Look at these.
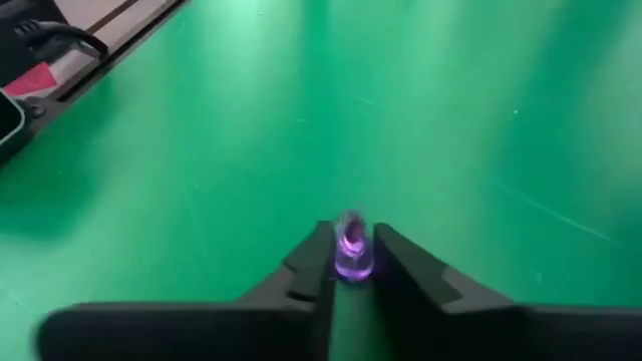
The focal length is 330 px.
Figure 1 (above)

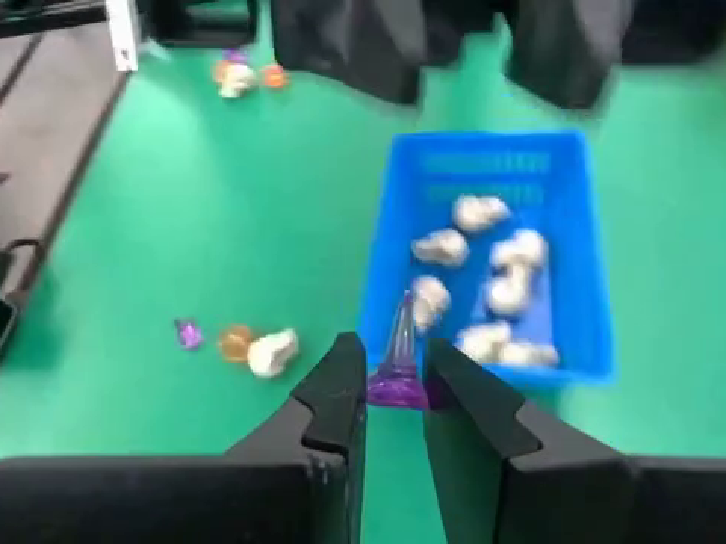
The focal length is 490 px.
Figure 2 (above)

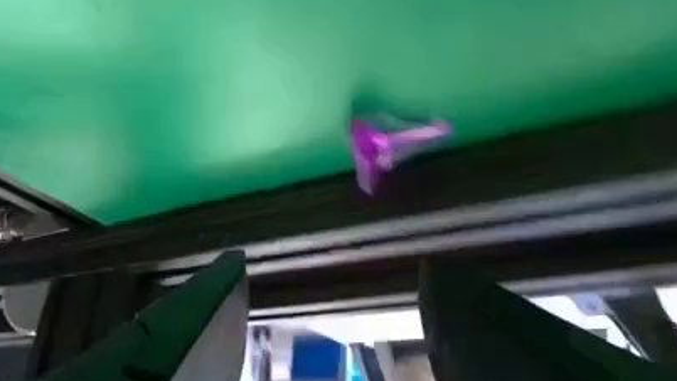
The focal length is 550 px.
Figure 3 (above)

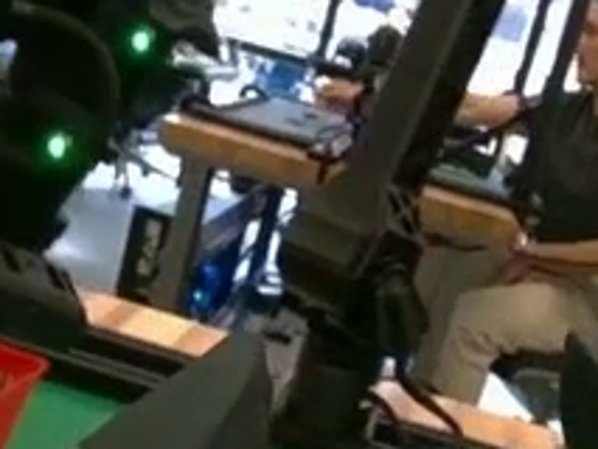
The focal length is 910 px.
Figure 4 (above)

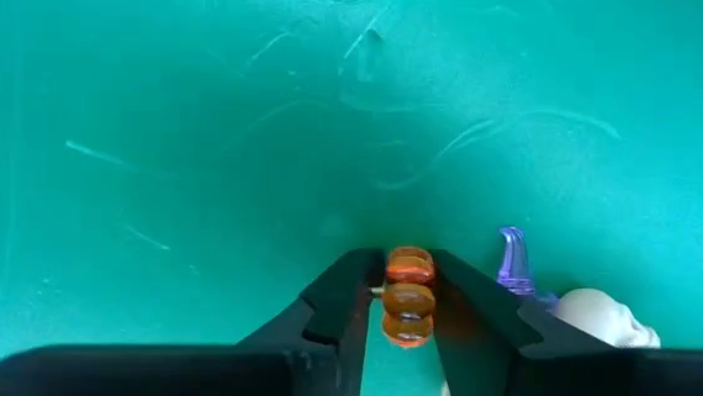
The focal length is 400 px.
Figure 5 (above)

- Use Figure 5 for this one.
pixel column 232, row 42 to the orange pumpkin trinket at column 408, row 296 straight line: 2.5 in.
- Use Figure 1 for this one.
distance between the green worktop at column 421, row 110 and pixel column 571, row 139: 2.6 in.
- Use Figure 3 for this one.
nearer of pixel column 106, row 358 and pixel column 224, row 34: Pixel column 106, row 358.
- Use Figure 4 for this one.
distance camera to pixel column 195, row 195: 75.1 in.
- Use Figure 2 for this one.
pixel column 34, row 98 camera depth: 84.2 in.
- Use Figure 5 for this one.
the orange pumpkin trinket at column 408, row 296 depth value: 3.4 in.
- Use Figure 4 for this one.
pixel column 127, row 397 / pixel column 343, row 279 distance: 6.2 in.
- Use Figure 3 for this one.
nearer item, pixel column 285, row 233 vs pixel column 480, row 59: Pixel column 480, row 59.
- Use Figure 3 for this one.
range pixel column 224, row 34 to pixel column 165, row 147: 1.9 in.
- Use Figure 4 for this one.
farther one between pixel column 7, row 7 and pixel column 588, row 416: Pixel column 7, row 7.
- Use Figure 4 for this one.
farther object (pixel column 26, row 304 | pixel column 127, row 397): Pixel column 127, row 397.
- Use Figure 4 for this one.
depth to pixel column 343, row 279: 21.7 in.
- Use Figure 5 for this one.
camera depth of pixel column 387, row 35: 3.2 in.
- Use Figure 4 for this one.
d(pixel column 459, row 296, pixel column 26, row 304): 58.9 in.
